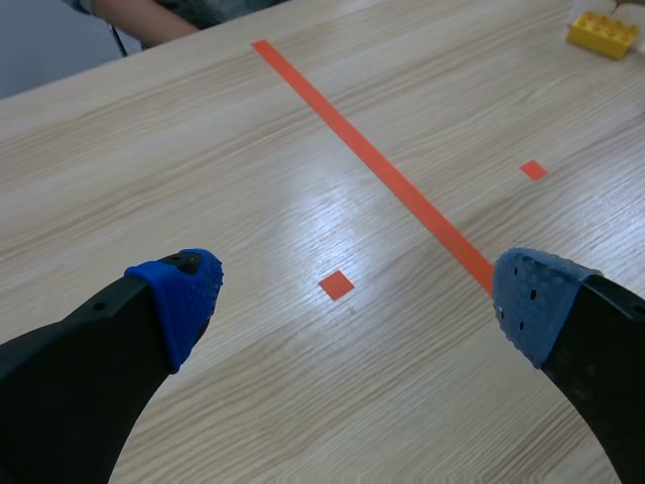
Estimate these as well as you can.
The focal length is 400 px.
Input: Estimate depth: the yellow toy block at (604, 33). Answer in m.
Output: approximately 0.44 m
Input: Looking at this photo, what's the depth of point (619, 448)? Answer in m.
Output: approximately 0.08 m
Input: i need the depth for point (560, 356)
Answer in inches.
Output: approximately 4 in
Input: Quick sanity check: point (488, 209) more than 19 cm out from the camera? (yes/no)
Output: yes
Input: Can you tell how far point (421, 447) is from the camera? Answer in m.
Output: approximately 0.24 m
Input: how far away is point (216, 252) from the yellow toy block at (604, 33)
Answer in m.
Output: approximately 0.49 m
